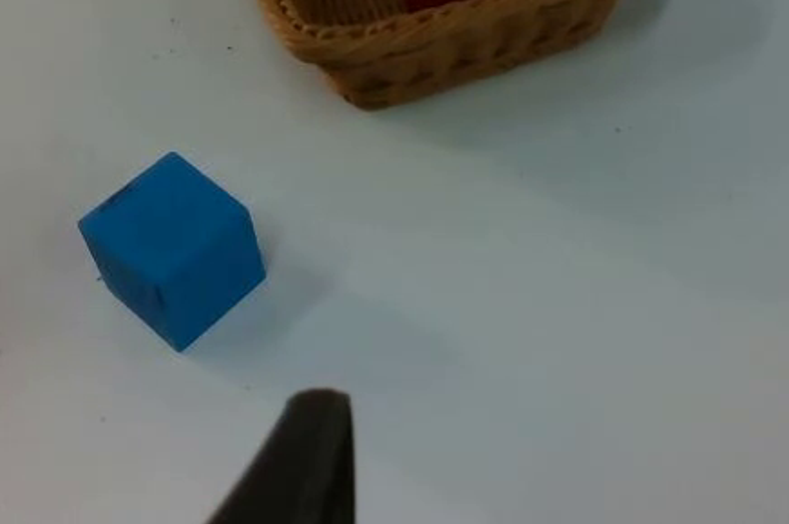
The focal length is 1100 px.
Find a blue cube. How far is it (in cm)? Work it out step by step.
Position in the image: (171, 241)
Endpoints: (124, 189), (231, 308)
Apparent size = sqrt((231 - 124)^2 + (308 - 189)^2) = 160 px
Actual size ≈ 6.6 cm
Depth = focal length * actual size / apparent size = 1100 * 6.6 / 160 = 45.4 cm
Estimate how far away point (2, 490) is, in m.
0.416
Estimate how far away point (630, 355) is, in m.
0.434
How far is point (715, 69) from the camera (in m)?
0.531
